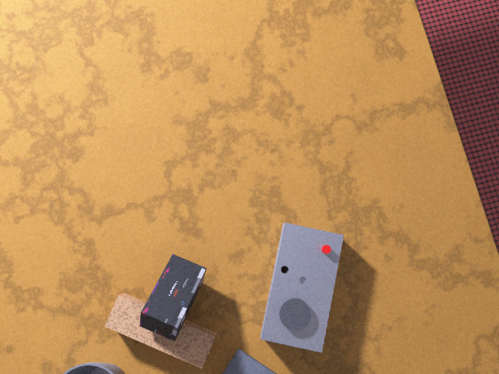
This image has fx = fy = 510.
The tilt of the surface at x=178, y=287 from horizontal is 33 degrees.
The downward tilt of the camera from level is 82 degrees.
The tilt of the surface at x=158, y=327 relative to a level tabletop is 57 degrees.
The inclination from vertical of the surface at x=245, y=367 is 90 degrees.
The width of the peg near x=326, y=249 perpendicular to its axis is 10 mm.
